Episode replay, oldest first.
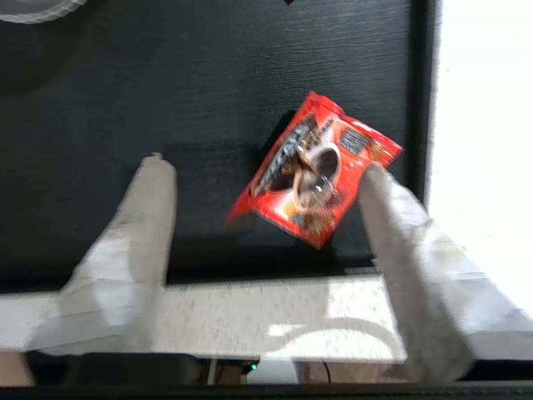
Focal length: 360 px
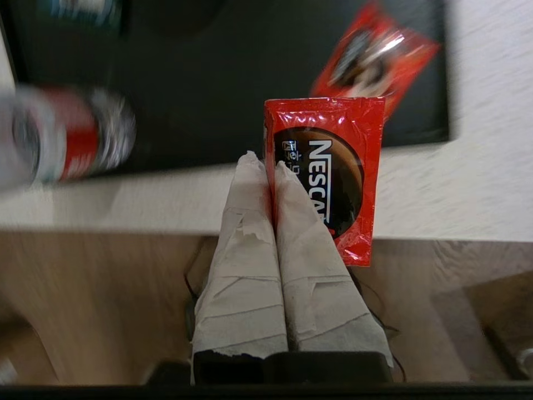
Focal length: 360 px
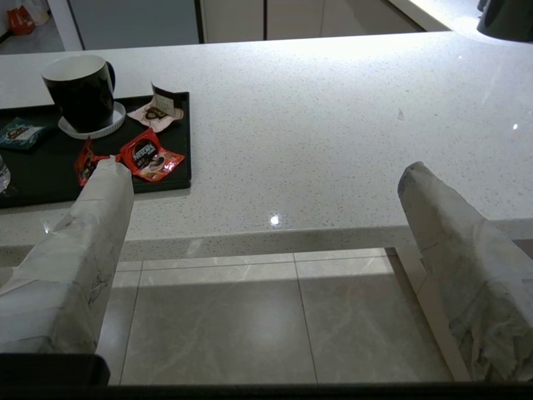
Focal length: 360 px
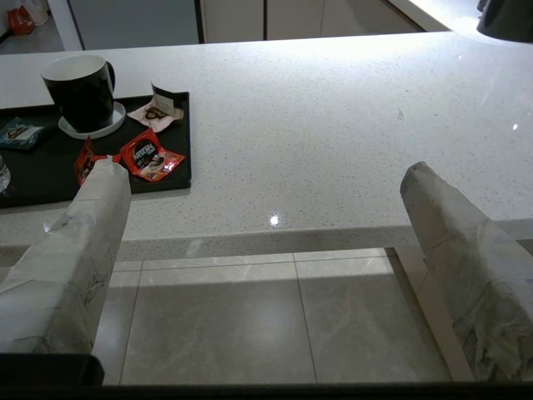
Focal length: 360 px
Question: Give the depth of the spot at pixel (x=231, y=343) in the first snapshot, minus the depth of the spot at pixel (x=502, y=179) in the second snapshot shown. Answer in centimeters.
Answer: -3.9

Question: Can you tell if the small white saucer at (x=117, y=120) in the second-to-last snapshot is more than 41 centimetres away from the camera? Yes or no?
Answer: Yes

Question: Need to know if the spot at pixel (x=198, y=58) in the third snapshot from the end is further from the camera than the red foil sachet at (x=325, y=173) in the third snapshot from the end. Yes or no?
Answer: Yes

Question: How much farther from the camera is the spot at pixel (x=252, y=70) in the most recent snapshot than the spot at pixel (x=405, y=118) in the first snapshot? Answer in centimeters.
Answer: 53.3

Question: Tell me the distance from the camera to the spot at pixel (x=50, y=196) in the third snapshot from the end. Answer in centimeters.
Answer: 34.8

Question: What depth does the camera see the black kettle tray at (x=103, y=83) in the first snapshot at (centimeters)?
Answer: 16.0

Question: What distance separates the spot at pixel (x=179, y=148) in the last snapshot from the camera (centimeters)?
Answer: 50.8

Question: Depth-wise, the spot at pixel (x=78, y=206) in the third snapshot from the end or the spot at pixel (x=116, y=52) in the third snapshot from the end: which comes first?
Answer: spot at pixel (x=116, y=52) in the third snapshot from the end

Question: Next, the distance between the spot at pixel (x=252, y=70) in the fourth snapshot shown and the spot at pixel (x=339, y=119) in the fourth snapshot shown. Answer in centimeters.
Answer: 22.9

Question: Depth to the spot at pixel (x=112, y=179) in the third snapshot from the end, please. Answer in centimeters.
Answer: 32.7

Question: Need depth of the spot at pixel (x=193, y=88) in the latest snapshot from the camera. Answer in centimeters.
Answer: 64.3

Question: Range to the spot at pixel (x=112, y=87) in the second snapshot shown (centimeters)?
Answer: 30.1

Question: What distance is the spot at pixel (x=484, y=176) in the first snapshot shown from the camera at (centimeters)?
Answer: 17.3

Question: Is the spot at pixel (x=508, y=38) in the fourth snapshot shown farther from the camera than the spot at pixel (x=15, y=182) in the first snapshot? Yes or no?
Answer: Yes

